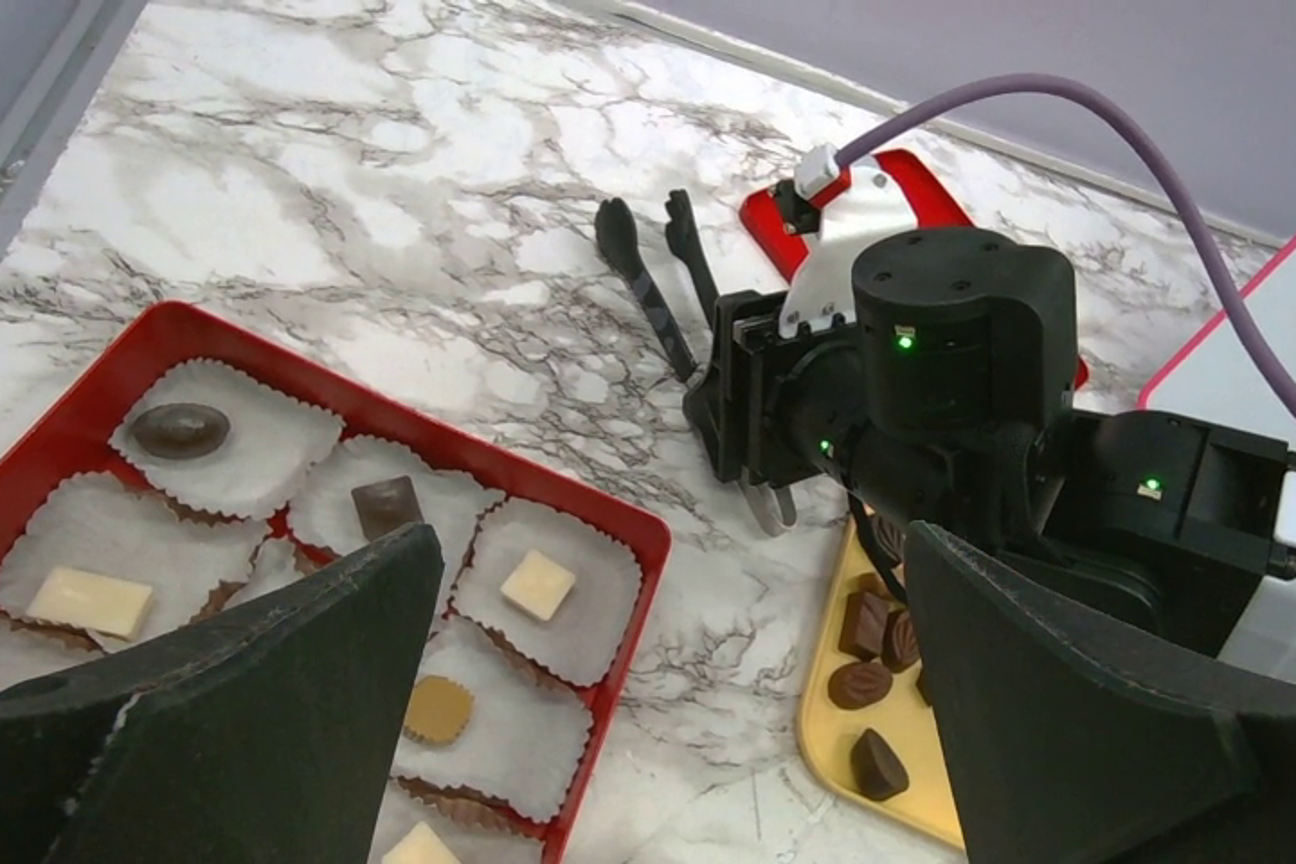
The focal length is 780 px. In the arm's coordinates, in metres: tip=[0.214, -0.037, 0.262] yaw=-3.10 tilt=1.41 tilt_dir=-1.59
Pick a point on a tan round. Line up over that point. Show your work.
Tan round: at (440, 708)
Going straight down, the gripper lands at: (499, 742)
Error right in the image ≈ -0.028 m
Error up in the image ≈ 0.010 m
Image right, in the arm's axes = (cos(yaw), sin(yaw)) = (cos(-3.10), sin(-3.10)) = (-0.999, -0.042)
Image up, in the arm's axes = (-sin(yaw), cos(yaw)) = (0.042, -0.999)
Move = error right · image right + error up · image up = -0.028 · (-0.999, -0.042) + 0.010 · (0.042, -0.999) = (0.028, -0.009) m
Goal = tip + move = (0.214, -0.037) + (0.028, -0.009) = (0.242, -0.046) m
Length of the move = √(0.028² + (-0.009)²) = 0.029 m
Lined up before the move (within 0.02 m)? 0.029 ≥ 0.02, so no
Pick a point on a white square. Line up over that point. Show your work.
White square: at (537, 584)
Going straight down, the gripper lands at: (499, 742)
Error right in the image ≈ 0.008 m
Error up in the image ≈ 0.071 m
Image right, in the arm's axes = (cos(yaw), sin(yaw)) = (cos(-3.10), sin(-3.10)) = (-0.999, -0.042)
Image up, in the arm's axes = (-sin(yaw), cos(yaw)) = (0.042, -0.999)
Move = error right · image right + error up · image up = 0.008 · (-0.999, -0.042) + 0.071 · (0.042, -0.999) = (-0.005, -0.071) m
Goal = tip + move = (0.214, -0.037) + (-0.005, -0.071) = (0.209, -0.108) m
Length of the move = √((-0.005)² + (-0.071)²) = 0.071 m
Lined up before the move (within 0.02 m)? 0.071 ≥ 0.02, so no
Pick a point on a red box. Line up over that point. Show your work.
Red box: at (45, 450)
Going straight down, the gripper lands at: (499, 742)
Error right in the image ≈ -0.191 m
Error up in the image ≈ 0.092 m
Image right, in the arm's axes = (cos(yaw), sin(yaw)) = (cos(-3.10), sin(-3.10)) = (-0.999, -0.042)
Image up, in the arm's axes = (-sin(yaw), cos(yaw)) = (0.042, -0.999)
Move = error right · image right + error up · image up = -0.191 · (-0.999, -0.042) + 0.092 · (0.042, -0.999) = (0.195, -0.084) m
Goal = tip + move = (0.214, -0.037) + (0.195, -0.084) = (0.409, -0.121) m
Length of the move = √(0.195² + (-0.084)²) = 0.212 m
Lined up before the move (within 0.02 m)? 0.212 ≥ 0.02, so no
